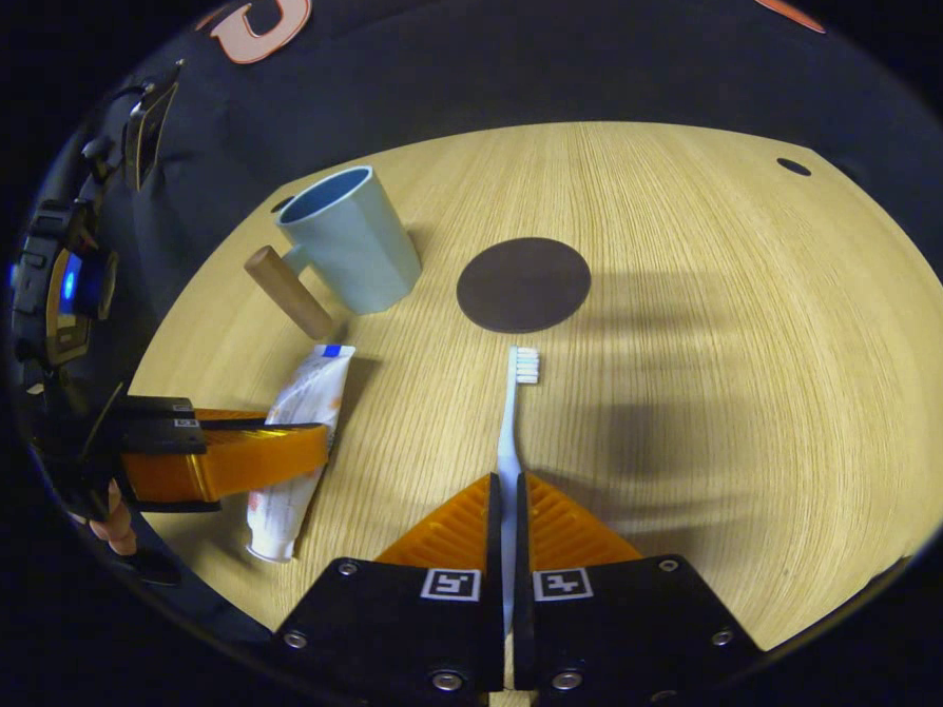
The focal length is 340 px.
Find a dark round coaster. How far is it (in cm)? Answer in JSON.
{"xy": [523, 285], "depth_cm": 22.7}
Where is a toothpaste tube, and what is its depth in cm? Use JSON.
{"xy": [310, 393], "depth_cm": 16.3}
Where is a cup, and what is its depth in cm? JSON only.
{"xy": [348, 238], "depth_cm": 17.6}
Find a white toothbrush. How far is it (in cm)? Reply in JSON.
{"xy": [513, 411], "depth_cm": 16.9}
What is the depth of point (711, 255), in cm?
21.5
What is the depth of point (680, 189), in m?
0.27
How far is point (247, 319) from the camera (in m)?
0.29
